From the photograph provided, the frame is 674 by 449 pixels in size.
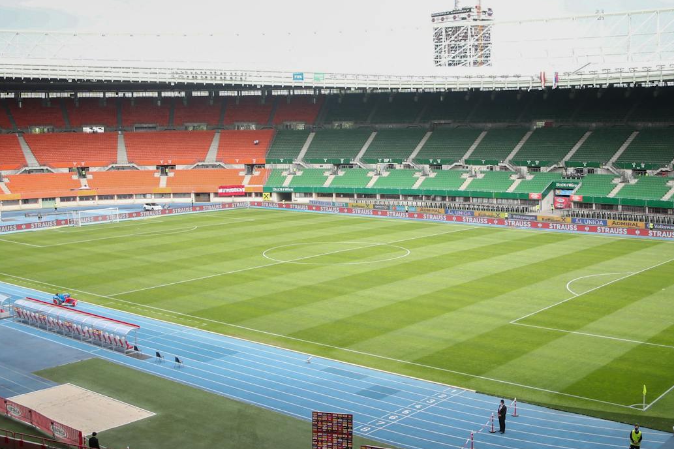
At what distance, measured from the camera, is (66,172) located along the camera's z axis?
74855 millimetres

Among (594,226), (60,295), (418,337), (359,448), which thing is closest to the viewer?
(359,448)

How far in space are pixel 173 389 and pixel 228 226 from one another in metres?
36.6

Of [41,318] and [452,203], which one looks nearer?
[41,318]

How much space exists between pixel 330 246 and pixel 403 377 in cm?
2489

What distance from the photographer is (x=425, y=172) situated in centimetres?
7231

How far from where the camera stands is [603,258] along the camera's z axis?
1656 inches

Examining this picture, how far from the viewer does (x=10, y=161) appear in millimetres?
72674

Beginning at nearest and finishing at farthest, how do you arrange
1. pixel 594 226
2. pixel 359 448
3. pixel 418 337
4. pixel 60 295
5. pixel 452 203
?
pixel 359 448 < pixel 418 337 < pixel 60 295 < pixel 594 226 < pixel 452 203

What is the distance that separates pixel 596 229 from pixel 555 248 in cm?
916

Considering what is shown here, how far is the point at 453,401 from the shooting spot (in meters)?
21.3

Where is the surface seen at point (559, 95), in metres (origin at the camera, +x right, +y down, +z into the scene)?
(22.94, -13.27, 71.94)

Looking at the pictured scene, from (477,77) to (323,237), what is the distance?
84.3 ft

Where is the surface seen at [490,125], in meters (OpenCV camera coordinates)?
(16.36, -10.54, 74.74)

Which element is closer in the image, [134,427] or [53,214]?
[134,427]

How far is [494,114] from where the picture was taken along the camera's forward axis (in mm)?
75415

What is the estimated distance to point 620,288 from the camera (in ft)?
112

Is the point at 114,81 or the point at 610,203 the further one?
the point at 114,81

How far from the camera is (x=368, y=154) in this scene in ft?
256

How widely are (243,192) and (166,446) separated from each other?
6085 cm

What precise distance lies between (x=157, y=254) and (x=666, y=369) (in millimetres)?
32111

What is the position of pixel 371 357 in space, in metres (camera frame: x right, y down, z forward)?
(1.23, 4.65, 25.15)

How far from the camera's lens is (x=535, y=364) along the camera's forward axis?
941 inches
